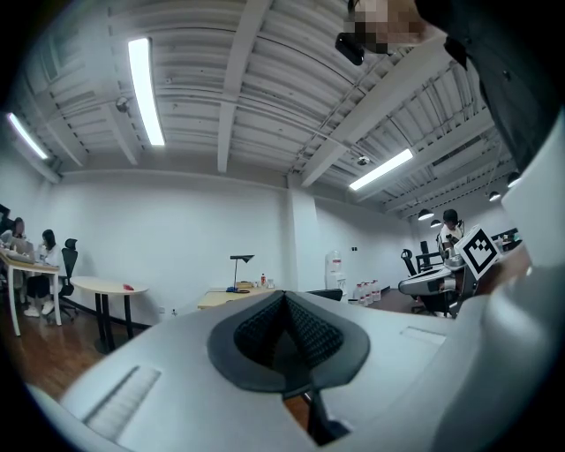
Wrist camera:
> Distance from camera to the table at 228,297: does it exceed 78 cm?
Yes.
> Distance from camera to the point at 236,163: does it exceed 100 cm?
Yes.
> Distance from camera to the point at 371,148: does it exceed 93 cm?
Yes.
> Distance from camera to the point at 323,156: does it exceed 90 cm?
Yes.
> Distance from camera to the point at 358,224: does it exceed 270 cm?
Yes.
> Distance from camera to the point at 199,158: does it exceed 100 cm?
Yes.
